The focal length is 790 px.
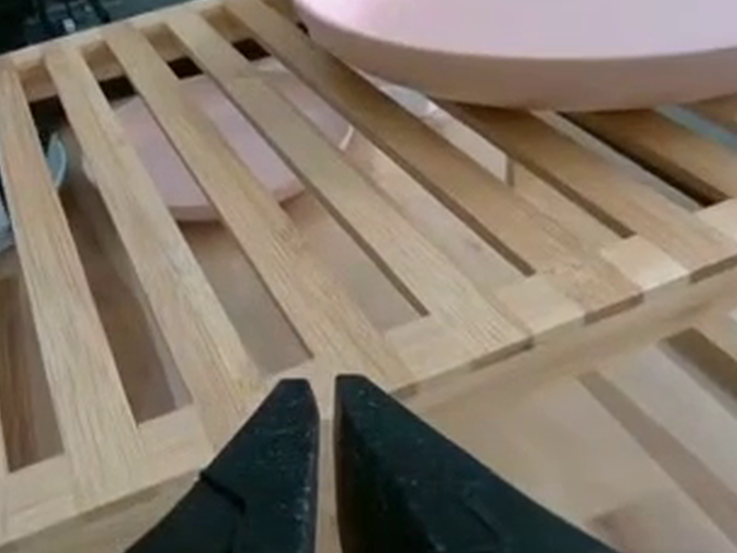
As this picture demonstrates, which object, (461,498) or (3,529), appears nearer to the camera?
(461,498)

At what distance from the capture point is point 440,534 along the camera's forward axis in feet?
0.216

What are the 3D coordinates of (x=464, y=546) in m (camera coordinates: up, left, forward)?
(-0.021, -0.007, 0.064)

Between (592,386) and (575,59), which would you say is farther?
(592,386)

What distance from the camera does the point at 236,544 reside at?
0.061 meters

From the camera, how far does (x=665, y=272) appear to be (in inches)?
7.16

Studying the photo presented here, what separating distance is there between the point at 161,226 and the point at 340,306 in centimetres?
6.1

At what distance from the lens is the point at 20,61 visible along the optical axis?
316 mm

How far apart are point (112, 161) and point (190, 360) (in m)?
0.099

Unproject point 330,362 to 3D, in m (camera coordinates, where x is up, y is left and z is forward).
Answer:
(-0.018, 0.008, 0.165)

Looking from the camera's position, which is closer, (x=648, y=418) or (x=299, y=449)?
(x=299, y=449)

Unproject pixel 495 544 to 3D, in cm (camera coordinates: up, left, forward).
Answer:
(-2.1, -1.0, 6.4)

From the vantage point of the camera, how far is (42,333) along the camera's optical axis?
0.581ft

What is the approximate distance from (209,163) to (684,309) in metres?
0.132

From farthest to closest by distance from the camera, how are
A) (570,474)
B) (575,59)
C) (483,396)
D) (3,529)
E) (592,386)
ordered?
(592,386) → (570,474) → (575,59) → (483,396) → (3,529)

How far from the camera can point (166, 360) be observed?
0.780 feet

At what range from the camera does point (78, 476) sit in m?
0.145

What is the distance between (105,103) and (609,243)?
178 mm

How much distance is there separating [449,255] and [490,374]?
3.4 cm

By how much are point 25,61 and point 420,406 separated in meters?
0.247

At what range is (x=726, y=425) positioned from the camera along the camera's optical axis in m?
0.362

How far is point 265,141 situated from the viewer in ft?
0.819

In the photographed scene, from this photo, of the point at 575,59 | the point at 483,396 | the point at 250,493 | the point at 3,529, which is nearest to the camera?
the point at 250,493
